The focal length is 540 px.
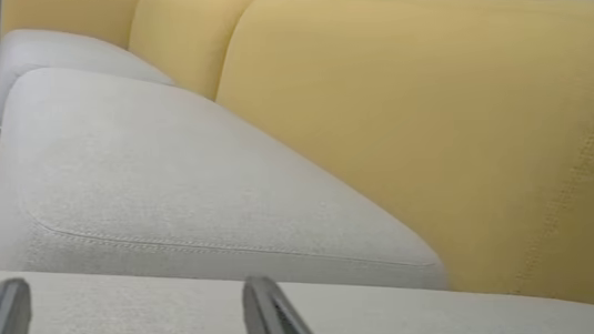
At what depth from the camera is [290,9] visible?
1.388 metres

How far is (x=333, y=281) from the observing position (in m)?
0.634

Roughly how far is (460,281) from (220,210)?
14.65 inches

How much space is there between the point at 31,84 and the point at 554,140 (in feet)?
3.206

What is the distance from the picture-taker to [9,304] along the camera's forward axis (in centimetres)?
8.2

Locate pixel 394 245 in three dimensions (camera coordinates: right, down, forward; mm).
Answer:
(114, 97, 706)

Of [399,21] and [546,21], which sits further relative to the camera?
[399,21]

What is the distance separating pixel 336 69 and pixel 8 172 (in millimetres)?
685

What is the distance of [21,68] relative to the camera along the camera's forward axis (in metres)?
1.541

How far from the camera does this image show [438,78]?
91.9cm

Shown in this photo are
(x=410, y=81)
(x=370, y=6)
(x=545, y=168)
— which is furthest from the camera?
(x=370, y=6)

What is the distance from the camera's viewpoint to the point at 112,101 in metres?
1.002

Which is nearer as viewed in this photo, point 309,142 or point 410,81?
point 410,81

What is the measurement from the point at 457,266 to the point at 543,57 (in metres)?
0.280

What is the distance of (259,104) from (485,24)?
2.018 ft

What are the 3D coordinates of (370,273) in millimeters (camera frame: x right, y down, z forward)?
(82, 123, 659)

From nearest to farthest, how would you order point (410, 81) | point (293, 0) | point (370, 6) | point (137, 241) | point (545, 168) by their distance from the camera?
point (137, 241) < point (545, 168) < point (410, 81) < point (370, 6) < point (293, 0)

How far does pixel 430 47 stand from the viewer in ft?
3.138

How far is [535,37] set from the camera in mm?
820

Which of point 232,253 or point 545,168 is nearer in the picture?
point 232,253

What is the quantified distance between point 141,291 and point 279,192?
1.276ft

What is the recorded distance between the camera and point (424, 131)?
919mm

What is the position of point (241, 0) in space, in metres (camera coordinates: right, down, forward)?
(-0.167, -0.484, 1.679)
